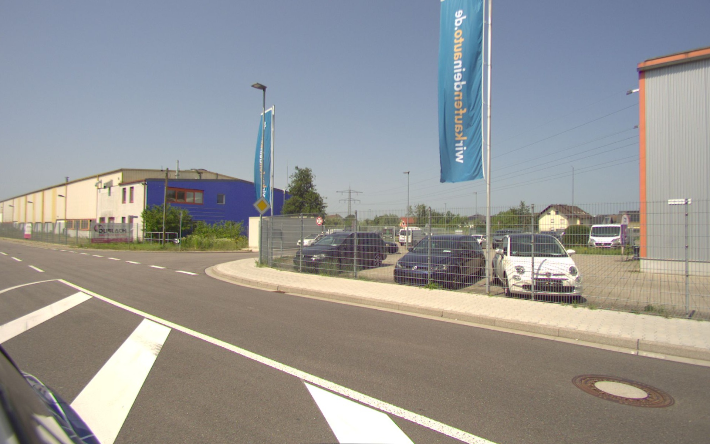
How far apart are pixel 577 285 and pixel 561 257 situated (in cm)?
73

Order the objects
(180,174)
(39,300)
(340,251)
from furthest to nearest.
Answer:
1. (180,174)
2. (340,251)
3. (39,300)

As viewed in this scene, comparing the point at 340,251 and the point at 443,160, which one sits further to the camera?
the point at 340,251

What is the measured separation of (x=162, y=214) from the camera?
36.9 meters

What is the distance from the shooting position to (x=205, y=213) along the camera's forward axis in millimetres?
42209

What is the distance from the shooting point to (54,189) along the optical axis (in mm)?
61968

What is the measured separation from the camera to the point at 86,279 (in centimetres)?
1175

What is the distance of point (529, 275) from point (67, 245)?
132 ft

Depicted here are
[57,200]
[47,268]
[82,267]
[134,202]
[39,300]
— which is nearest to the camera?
[39,300]

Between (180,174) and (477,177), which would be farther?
(180,174)

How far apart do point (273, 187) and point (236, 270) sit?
5.56 m

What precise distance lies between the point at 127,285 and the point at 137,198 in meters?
32.9

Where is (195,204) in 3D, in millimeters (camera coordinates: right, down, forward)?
(-17316, -1734, 41472)

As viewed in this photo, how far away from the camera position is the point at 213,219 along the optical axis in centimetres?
4295

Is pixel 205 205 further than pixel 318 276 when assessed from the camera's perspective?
Yes

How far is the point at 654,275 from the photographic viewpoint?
12463 millimetres

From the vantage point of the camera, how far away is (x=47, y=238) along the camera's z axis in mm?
39511

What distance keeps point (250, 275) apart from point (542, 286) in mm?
9075

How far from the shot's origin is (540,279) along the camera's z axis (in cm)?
801

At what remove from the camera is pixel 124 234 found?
1350 inches

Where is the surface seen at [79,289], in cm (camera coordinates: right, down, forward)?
(-691, 172, 943)

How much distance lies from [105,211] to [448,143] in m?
48.1

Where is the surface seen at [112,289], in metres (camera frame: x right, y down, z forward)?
(-6.26, 1.75, 9.73)
